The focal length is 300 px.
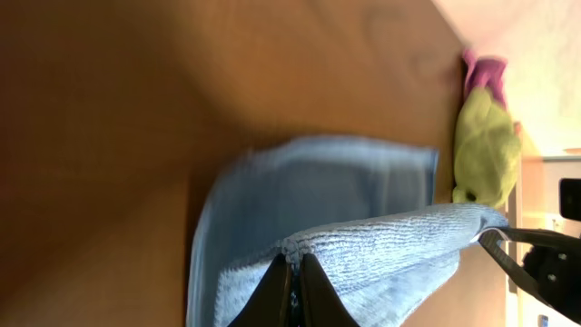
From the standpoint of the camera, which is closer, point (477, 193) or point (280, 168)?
point (280, 168)

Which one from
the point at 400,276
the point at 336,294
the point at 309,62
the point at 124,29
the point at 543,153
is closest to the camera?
the point at 336,294

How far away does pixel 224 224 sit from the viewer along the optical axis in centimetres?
14.1

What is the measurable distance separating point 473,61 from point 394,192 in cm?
35.3

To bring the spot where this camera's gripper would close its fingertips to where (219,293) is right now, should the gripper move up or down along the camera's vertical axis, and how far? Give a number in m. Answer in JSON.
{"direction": "down", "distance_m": 0.027}

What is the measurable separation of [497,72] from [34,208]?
1.992ft

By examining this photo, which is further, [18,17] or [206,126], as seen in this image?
[206,126]

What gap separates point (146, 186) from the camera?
116 mm

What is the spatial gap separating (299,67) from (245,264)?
120 mm

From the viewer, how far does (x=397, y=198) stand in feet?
0.935

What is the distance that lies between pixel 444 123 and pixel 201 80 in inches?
14.94

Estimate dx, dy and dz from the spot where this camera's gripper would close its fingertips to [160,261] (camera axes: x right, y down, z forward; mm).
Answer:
(-53, 6, 24)

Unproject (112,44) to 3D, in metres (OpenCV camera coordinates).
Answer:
(-0.066, -0.044, 0.107)

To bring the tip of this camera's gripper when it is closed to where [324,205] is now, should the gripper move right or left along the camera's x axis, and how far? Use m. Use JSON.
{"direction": "right", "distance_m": 0.023}

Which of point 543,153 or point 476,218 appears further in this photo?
point 543,153

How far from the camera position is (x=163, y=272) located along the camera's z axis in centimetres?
12.0

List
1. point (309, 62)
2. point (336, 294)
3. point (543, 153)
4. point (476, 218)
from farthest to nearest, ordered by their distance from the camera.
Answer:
point (543, 153), point (476, 218), point (309, 62), point (336, 294)

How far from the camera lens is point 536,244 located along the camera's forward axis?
272 millimetres

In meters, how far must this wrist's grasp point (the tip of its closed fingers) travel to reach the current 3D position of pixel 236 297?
0.060

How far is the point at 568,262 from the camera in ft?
0.851

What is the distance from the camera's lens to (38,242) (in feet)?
0.299

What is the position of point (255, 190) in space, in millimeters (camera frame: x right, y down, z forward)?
(-19, 14, 156)

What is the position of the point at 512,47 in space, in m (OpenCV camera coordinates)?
(0.400, -0.212, 0.530)

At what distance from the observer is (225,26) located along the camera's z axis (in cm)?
14.5

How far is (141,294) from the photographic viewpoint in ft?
0.371

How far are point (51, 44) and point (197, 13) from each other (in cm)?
6.0

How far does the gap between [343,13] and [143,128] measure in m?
0.177
